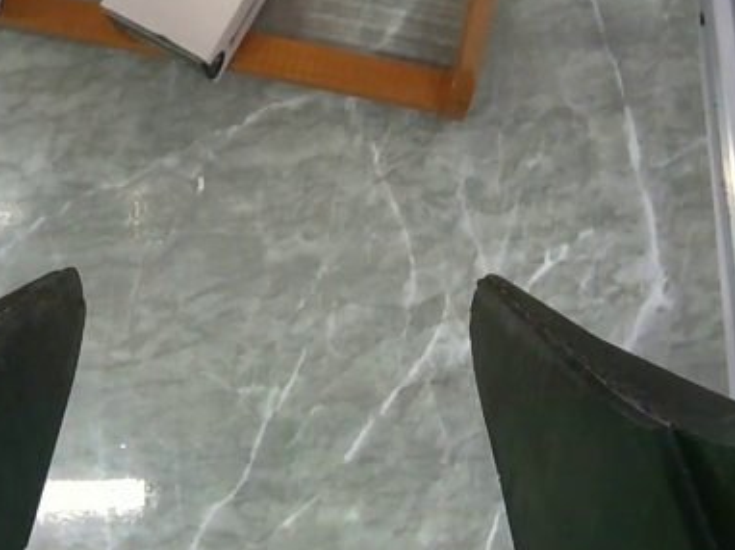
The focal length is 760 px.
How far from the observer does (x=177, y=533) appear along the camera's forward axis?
381 millimetres

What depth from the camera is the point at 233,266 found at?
1.255ft

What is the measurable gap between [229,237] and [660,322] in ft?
0.72

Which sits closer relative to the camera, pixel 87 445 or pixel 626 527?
pixel 626 527

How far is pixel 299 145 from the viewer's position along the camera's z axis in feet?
1.26

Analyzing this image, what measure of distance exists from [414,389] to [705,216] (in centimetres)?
17.1

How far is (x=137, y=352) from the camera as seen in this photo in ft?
1.25

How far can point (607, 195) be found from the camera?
393 mm

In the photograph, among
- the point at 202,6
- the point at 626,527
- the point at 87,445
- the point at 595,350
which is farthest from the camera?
the point at 87,445

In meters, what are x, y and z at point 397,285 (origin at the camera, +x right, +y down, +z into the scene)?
(0.014, 0.005, 0.387)

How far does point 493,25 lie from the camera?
15.33 inches

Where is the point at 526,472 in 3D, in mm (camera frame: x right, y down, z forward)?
(23, 29, 118)

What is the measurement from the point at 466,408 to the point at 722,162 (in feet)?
0.59

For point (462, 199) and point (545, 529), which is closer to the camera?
point (545, 529)

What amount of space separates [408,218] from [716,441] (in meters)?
0.32

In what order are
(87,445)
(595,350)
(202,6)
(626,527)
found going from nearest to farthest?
1. (626,527)
2. (595,350)
3. (202,6)
4. (87,445)

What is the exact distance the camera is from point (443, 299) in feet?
1.27

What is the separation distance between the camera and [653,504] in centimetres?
7.6

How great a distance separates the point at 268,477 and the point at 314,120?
0.596 feet

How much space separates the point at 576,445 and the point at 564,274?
305 mm

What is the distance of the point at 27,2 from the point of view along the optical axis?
0.35m

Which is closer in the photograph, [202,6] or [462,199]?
[202,6]

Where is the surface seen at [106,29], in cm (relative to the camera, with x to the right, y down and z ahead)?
(-12.9, -12.1, 35.3)
